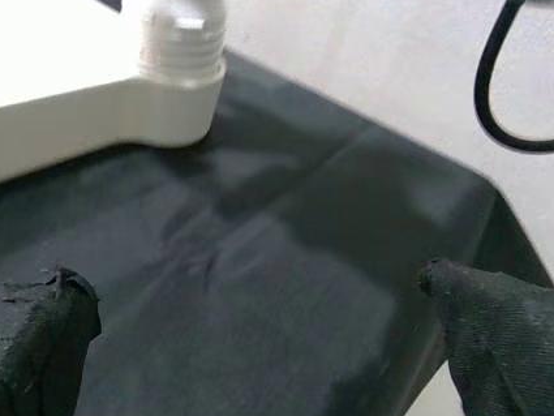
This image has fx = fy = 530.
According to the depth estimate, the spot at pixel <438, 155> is 439 millimeters from the camera.
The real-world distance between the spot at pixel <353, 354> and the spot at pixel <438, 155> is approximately 242 millimeters.
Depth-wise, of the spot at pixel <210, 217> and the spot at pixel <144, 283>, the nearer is the spot at pixel <144, 283>.
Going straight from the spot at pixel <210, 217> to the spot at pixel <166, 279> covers 58 millimeters.
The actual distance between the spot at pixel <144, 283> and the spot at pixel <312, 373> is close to 86 millimeters.
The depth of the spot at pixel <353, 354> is 244 millimeters.
